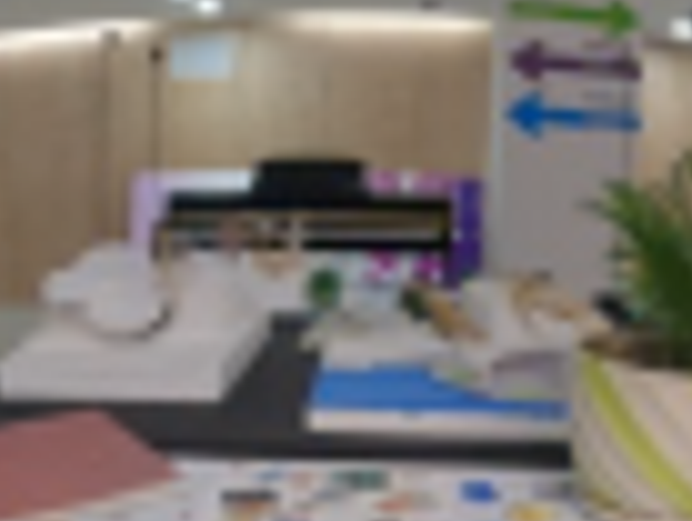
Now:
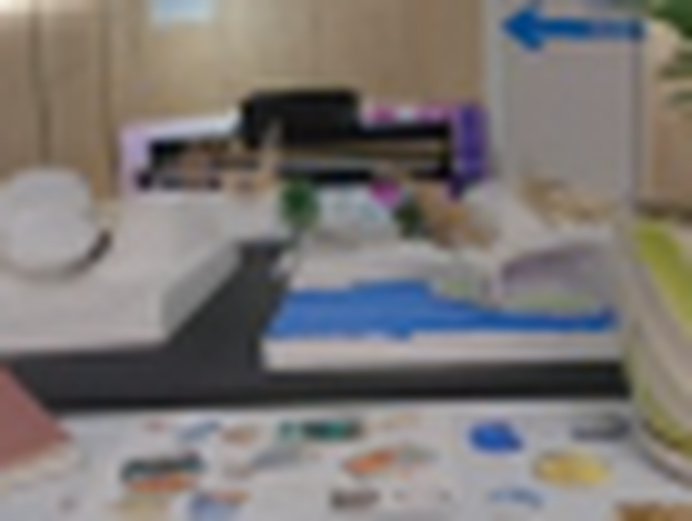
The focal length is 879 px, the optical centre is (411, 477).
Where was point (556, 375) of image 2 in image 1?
[524, 448]
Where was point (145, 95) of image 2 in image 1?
[161, 145]
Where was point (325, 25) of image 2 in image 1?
[336, 90]
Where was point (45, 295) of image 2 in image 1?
[121, 353]
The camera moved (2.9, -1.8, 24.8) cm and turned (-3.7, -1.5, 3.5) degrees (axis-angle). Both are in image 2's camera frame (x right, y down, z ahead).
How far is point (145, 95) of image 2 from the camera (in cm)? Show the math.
Match in image 1: (161, 145)
Lens distortion: too large to triangulate
Depth by eye ≈ 536.7 cm
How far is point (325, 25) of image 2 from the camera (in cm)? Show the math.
Match in image 1: (336, 90)
Lens distortion: too large to triangulate
Depth by eye ≈ 518.6 cm
